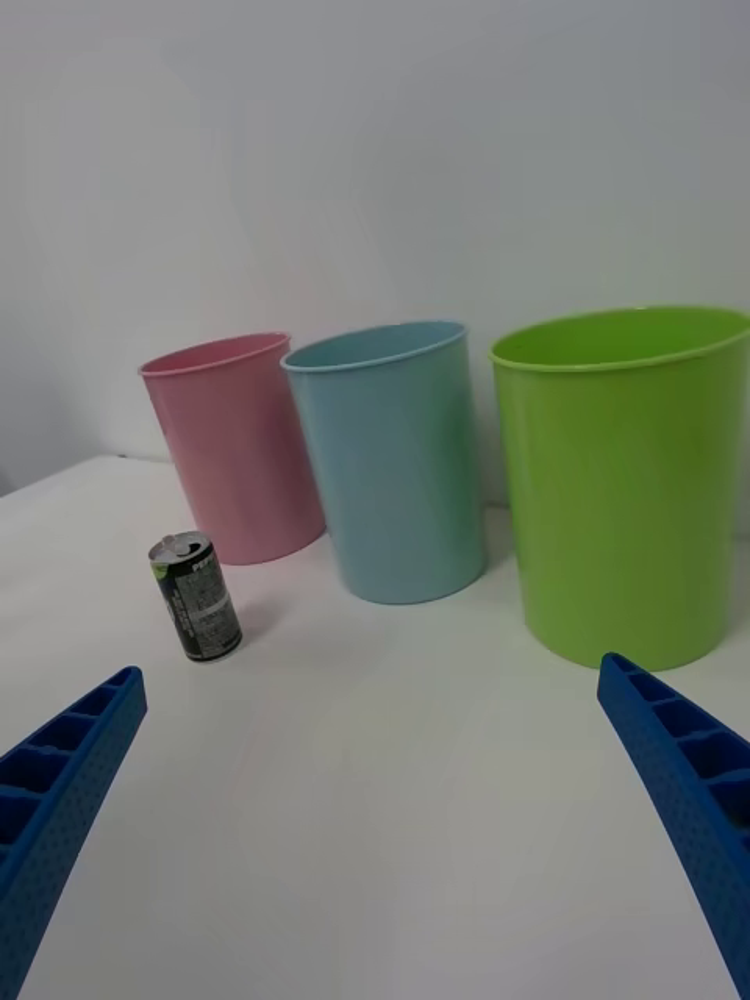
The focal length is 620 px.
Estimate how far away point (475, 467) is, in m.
0.546
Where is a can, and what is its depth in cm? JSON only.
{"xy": [191, 582], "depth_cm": 49.8}
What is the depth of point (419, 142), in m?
0.573
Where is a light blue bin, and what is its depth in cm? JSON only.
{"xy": [391, 439], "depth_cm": 48.4}
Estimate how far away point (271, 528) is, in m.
0.666
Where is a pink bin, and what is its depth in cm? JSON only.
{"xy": [235, 439], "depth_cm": 62.0}
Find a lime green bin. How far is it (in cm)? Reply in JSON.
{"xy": [624, 463], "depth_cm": 36.2}
